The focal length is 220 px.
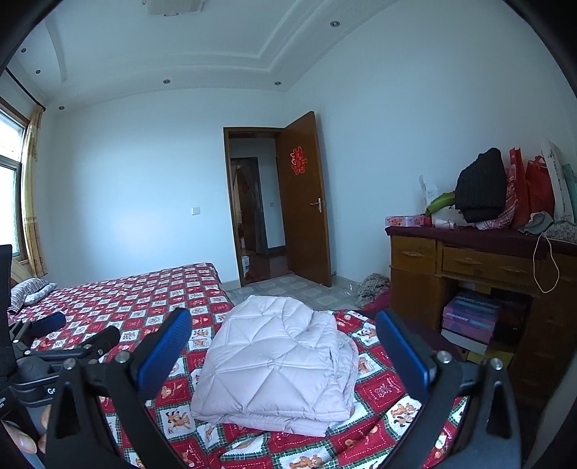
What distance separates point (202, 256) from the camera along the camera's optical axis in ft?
8.503

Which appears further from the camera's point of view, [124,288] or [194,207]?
[194,207]

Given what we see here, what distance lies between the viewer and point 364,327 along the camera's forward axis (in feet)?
1.798

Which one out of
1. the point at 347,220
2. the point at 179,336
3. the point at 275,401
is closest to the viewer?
the point at 179,336

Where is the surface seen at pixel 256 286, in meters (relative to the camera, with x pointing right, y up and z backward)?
(-0.347, -0.544, -2.850)

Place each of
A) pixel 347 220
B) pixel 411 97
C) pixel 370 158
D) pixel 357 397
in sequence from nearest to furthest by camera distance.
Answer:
pixel 357 397 < pixel 411 97 < pixel 370 158 < pixel 347 220

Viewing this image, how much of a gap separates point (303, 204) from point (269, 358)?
2.459m

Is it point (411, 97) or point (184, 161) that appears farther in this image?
point (184, 161)

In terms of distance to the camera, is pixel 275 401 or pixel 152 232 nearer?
pixel 275 401

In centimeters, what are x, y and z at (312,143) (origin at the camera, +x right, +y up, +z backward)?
(33.1, 113.2, -225.3)

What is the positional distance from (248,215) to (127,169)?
2646mm

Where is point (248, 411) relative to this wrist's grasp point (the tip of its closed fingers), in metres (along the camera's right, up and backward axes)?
(-0.051, -0.202, -0.118)

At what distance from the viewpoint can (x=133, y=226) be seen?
216.4 centimetres

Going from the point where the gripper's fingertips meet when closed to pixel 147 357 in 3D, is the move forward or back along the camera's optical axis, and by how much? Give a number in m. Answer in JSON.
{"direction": "back", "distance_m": 0.060}

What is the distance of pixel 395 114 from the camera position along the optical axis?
1352 millimetres

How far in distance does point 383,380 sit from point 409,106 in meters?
1.733

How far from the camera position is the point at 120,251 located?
2105mm

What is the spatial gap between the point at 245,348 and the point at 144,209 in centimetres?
249.3

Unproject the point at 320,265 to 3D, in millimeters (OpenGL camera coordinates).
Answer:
(437, -243, -2581)

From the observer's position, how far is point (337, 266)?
8.041 feet

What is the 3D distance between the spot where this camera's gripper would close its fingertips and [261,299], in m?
0.413

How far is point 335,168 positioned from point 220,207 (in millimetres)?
1441

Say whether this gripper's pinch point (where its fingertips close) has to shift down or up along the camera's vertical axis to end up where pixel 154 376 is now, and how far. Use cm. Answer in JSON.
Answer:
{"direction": "down", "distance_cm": 1.9}

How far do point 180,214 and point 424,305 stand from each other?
2.547 m

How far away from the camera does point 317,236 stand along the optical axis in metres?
2.513

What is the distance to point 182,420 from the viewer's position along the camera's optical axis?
11.76 inches

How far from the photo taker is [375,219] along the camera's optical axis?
71.84 inches
